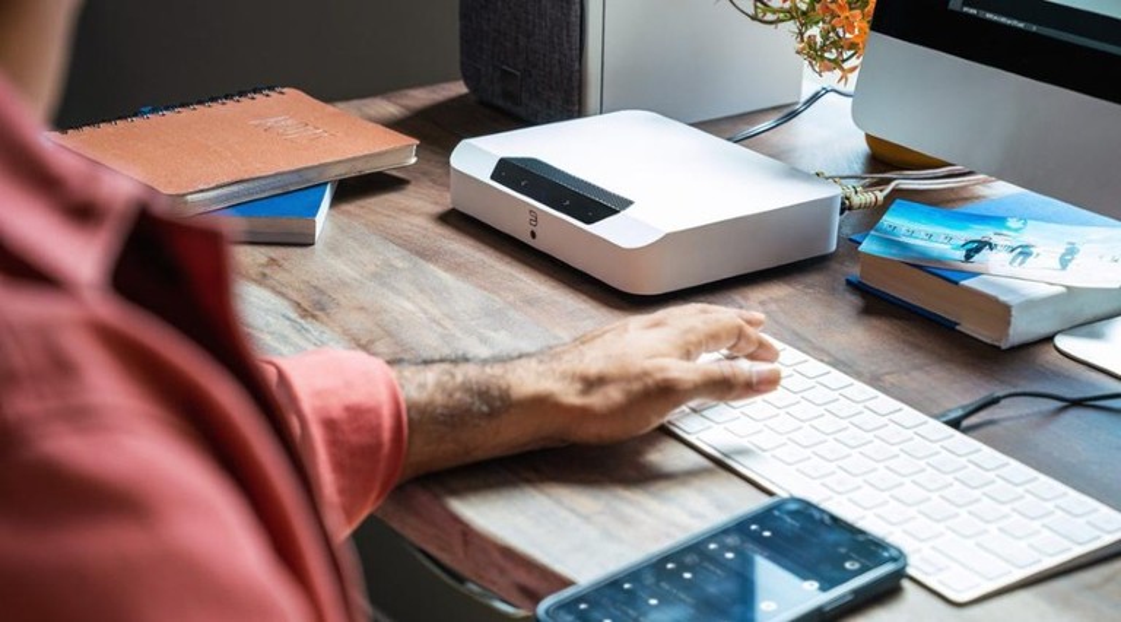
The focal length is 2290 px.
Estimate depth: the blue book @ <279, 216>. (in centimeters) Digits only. 157.5
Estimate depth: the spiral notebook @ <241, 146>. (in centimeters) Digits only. 165.4
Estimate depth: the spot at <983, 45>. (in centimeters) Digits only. 150.5
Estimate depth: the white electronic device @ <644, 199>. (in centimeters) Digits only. 154.4
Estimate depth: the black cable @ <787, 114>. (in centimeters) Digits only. 189.5
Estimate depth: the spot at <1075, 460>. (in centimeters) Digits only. 133.0
